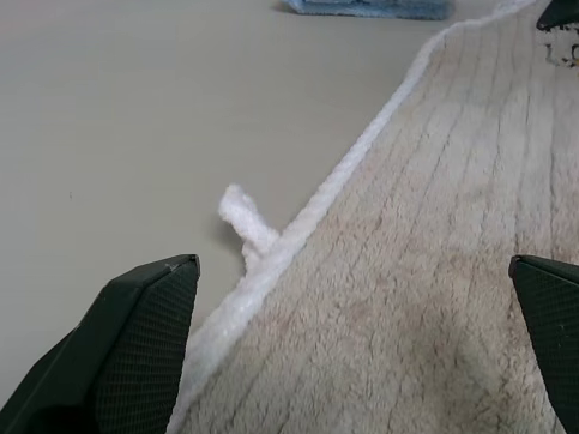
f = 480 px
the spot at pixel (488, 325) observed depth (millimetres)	137
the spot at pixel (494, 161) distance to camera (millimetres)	214
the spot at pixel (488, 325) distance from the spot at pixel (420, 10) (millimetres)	374
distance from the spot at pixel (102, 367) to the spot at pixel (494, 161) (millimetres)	198
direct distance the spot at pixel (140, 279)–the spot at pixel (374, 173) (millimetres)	151
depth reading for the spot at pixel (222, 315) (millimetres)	151
